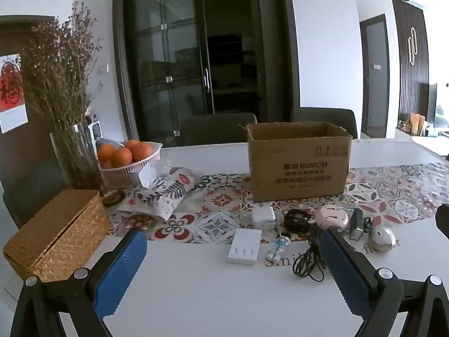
What distance separates the white charger @ x=245, y=245 from the camera? Tell me briefly.
Answer:
That's 13.7 inches.
What does the white charger @ x=245, y=245 measure across? Tell me briefly.
Answer:
My estimate is 1.9 inches.
